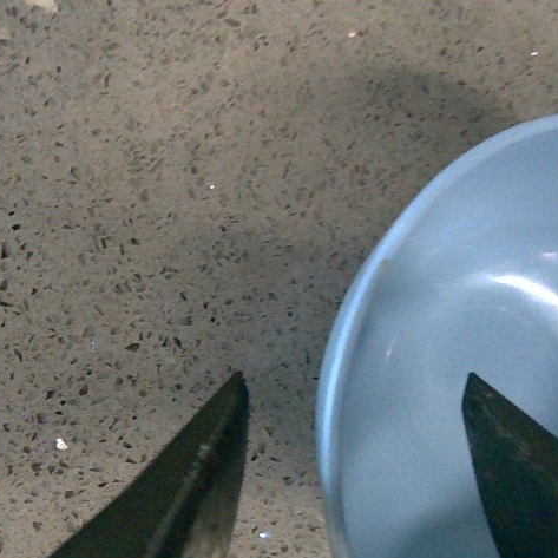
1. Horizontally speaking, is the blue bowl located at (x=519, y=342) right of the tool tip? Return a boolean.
True
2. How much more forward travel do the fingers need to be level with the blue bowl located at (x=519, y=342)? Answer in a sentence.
The remaining forward travel before the fingers are even with the blue bowl located at (x=519, y=342) is 1.5 inches.
